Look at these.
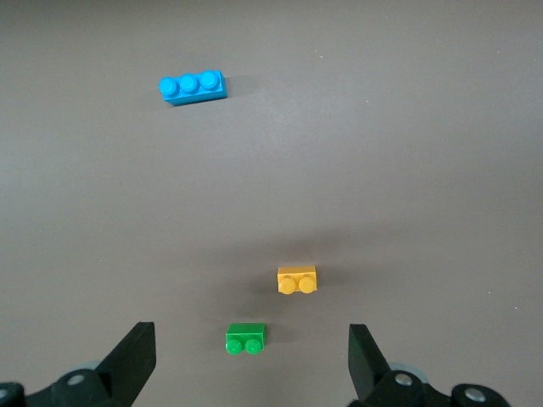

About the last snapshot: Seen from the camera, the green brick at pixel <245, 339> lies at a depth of 21.3 inches.
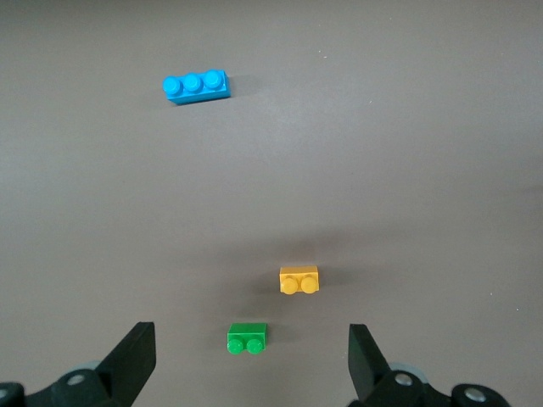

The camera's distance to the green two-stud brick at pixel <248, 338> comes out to 21.3 inches.
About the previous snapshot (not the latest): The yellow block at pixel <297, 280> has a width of 1.6 inches.
